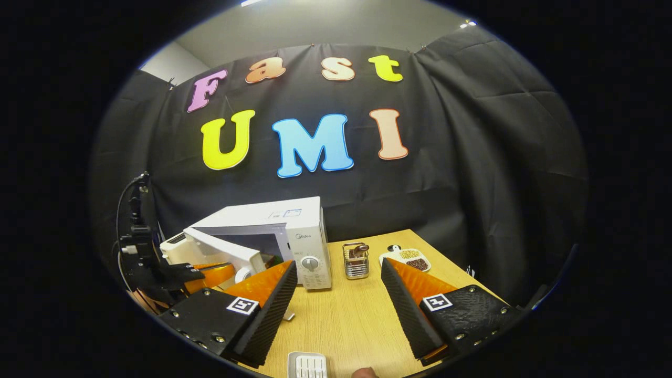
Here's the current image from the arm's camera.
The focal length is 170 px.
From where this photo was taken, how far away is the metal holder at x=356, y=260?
429 millimeters
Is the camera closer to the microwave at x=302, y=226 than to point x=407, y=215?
Yes
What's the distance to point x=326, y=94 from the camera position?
707 millimeters
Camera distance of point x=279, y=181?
707 millimeters
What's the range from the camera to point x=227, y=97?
620 millimeters
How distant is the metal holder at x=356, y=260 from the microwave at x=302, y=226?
197 millimeters
